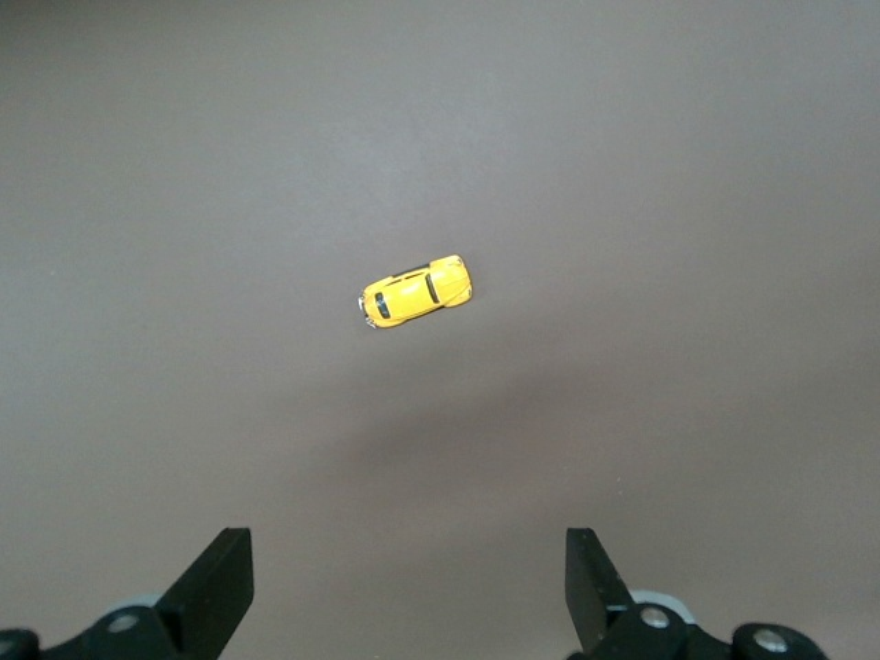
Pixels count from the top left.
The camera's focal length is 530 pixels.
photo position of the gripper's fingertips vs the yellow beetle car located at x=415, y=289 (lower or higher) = lower
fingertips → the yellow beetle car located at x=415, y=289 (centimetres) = 35.6
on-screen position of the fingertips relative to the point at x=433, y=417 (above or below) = below
